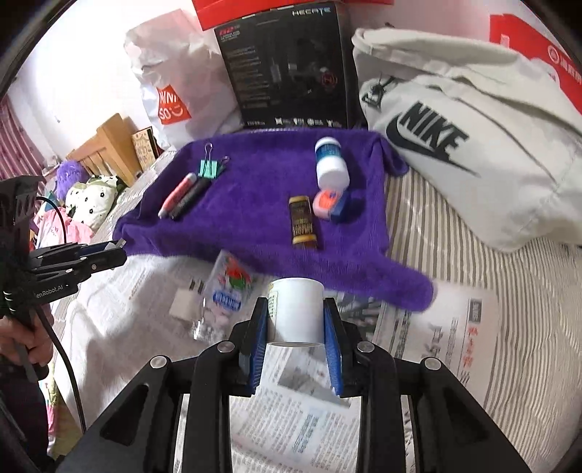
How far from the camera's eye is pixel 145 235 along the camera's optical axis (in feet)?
0.78

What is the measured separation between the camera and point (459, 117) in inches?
5.91

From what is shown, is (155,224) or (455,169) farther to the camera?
(155,224)

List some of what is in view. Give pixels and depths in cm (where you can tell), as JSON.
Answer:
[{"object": "white bottle", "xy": [295, 311], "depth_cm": 10.2}, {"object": "white charger", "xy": [183, 302], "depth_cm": 18.3}, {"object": "newspaper", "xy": [447, 327], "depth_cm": 14.6}, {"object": "clear candy bottle", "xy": [227, 291]}]

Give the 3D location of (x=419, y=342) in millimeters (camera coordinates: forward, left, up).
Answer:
(149, -100, -76)

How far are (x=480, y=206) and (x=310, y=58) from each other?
0.994 ft

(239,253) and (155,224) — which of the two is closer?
(239,253)

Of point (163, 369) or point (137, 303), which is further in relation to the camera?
point (137, 303)

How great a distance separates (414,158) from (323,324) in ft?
0.78

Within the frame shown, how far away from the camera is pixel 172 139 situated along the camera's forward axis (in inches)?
15.31

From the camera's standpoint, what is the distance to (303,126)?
36.3 centimetres

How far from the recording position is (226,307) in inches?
6.81

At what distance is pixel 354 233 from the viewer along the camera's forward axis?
0.22 m

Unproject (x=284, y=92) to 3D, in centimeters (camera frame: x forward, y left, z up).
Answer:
(31.3, 1.9, 26.3)

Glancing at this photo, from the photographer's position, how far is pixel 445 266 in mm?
183

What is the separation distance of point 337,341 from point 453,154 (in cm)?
21.8

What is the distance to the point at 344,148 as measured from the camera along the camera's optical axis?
11.08 inches

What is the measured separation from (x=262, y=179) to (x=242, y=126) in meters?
0.21
